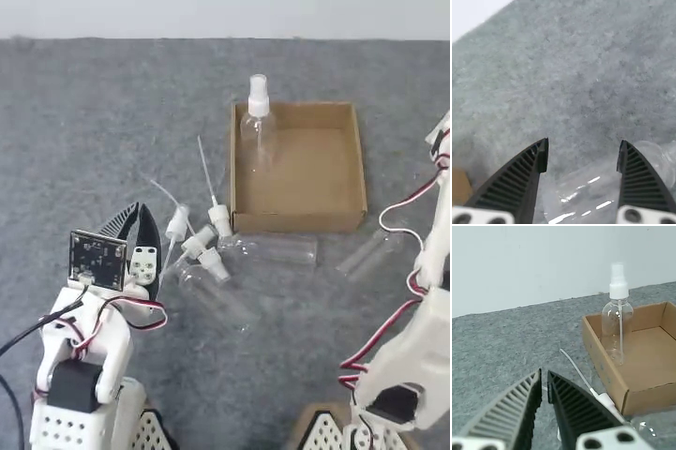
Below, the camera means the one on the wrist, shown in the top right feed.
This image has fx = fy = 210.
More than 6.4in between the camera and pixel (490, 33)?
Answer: Yes.
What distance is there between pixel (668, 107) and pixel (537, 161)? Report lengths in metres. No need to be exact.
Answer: Best guess: 0.14m.
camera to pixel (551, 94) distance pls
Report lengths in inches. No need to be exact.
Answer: 10in, roughly.
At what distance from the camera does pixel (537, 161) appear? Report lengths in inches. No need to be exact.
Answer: Around 5in.
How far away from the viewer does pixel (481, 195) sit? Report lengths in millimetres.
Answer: The camera is 85mm from pixel (481, 195).
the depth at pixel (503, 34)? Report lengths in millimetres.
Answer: Its depth is about 326mm.
